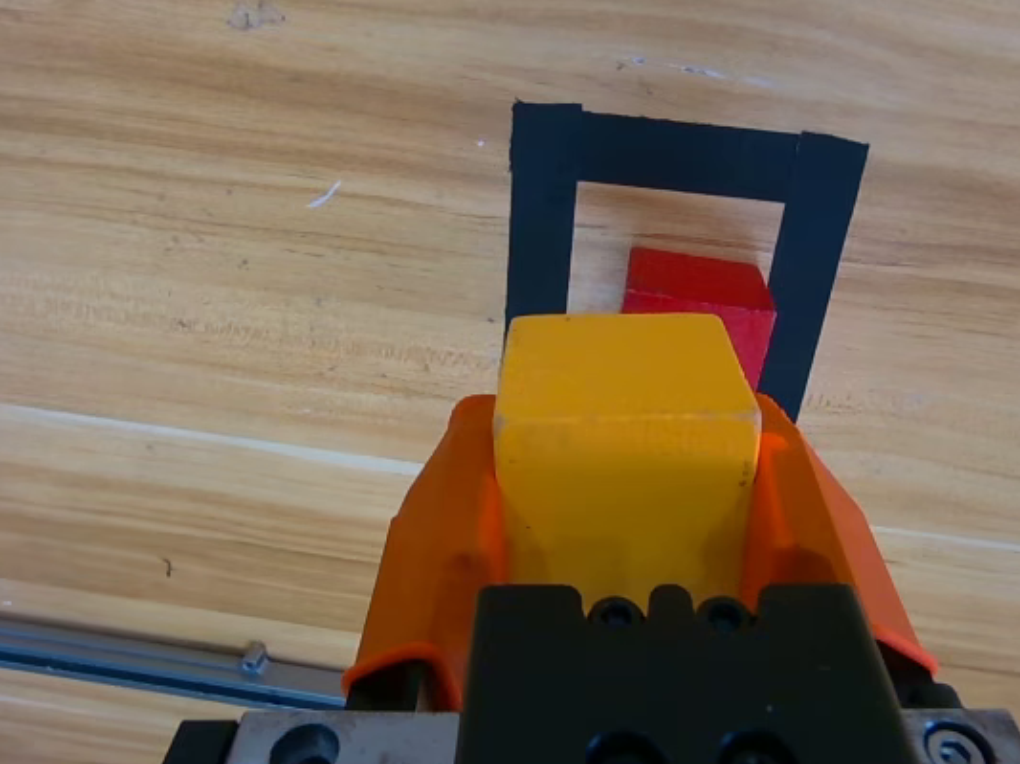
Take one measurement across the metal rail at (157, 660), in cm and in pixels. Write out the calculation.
Actual size ≈ 2.2 cm
Edges: (154, 690), (160, 639)
Size in pixels = √((160 − 154)² + (690 − 639)²) = 51 px
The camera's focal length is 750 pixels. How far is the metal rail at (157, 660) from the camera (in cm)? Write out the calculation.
Distance from the camera = focal length × actual size / size in pixels = 750 × 2.2 / 51 = 32.4 cm
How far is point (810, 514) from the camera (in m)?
0.108
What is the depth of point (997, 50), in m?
0.199
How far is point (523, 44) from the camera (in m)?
0.210
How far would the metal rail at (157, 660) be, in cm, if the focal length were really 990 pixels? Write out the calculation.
Distance from the camera = focal length × actual size / size in pixels = 990 × 2.2 / 51 = 42.7 cm
